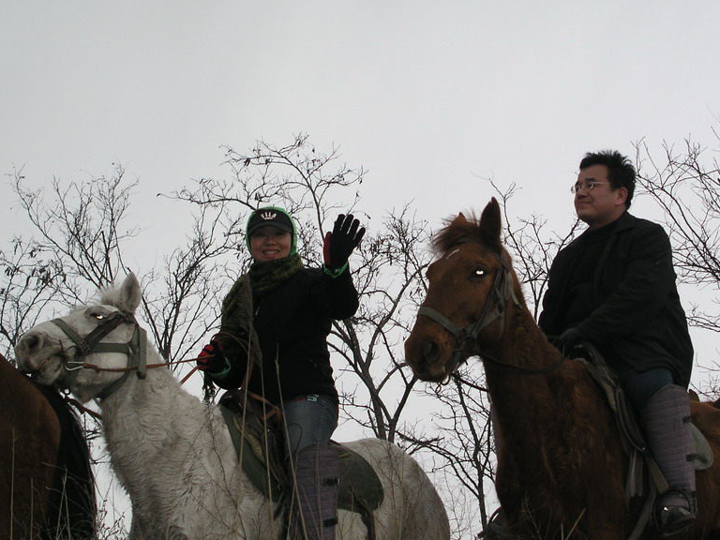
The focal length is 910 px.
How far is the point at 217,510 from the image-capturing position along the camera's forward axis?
17.3 feet

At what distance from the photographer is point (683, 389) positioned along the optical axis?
212 inches

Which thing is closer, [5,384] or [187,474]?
[187,474]

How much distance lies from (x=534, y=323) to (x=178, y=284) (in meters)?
11.8

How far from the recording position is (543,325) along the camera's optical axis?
631 centimetres

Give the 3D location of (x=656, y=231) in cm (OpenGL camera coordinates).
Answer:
(191, 25, -581)

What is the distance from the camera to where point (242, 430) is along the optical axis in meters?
5.16

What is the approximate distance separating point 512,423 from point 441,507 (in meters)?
1.83

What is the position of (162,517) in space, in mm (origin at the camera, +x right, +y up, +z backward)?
(-1132, -1419, -5252)

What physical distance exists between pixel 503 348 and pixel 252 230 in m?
2.06

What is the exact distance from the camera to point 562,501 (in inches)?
197

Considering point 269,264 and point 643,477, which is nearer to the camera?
point 643,477

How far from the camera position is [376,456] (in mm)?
6586

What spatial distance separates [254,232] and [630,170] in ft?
8.67

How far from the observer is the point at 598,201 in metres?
6.08

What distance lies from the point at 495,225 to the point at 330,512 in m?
2.03

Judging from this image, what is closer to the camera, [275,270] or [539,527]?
[539,527]

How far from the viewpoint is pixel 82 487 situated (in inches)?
257

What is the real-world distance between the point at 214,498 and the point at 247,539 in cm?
31

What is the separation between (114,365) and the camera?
219 inches

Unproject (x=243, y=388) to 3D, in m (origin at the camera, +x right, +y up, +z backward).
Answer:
(-0.76, -0.78, -5.97)
